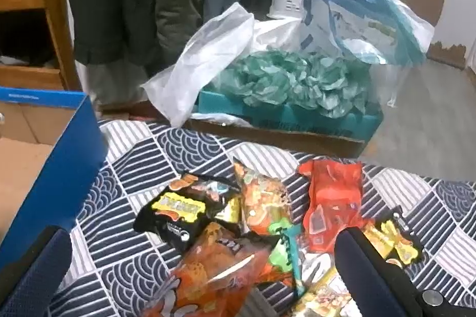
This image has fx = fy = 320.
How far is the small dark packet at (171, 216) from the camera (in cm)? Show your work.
Physical span ≈ 12.8 cm
Edge pixels: (134, 229), (239, 194)
Apparent span = √((239 - 134)² + (229 - 194)²) = 111 px
Depth = focal length · physical span / apparent span = 320 · 12.8 / 111 = 36.9 cm
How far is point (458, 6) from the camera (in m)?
1.14
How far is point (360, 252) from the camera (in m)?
0.09
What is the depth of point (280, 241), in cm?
30.6
